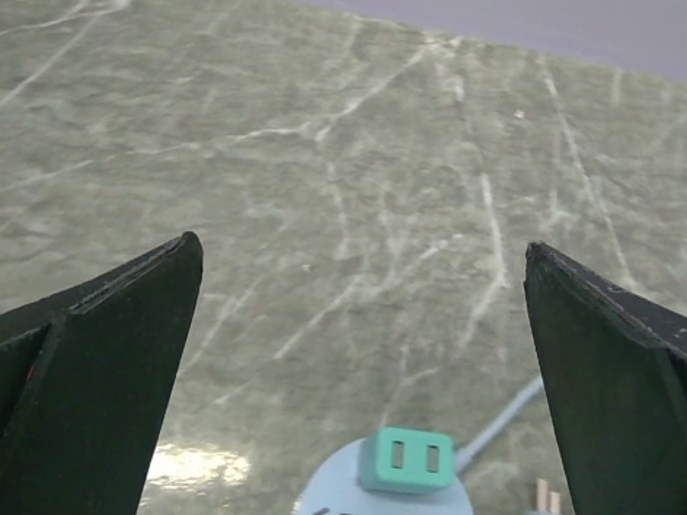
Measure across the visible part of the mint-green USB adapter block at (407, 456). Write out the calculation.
Actual size: about 3.0 cm
Endpoints: (405, 492), (409, 429)
Size in the image = sqrt((409 - 405)^2 + (492 - 429)^2) = 63 px
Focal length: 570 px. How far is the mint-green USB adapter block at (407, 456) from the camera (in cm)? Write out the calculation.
Depth = focal length * actual size / size in the image = 570 * 3.0 / 63 = 27.1 cm
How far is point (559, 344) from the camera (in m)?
0.121
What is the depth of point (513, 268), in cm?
44.0
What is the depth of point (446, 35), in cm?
56.7
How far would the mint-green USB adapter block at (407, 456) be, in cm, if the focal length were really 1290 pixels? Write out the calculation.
Depth = focal length * actual size / size in the image = 1290 * 3.0 / 63 = 61.4 cm
